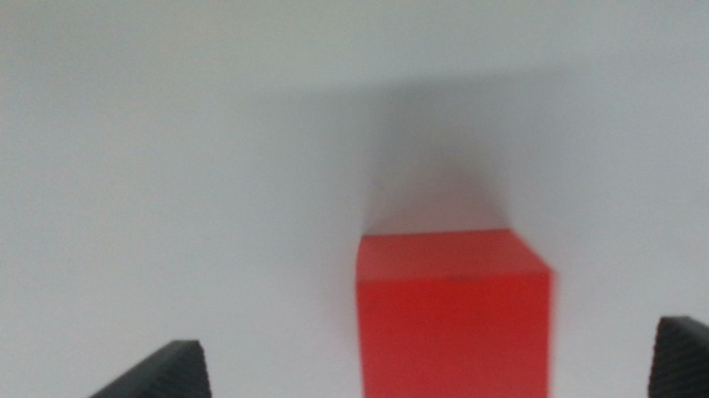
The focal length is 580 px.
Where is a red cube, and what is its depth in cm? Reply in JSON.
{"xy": [453, 287], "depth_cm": 14.7}
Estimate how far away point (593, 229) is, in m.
0.197
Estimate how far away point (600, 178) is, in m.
0.194
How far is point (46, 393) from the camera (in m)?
0.205
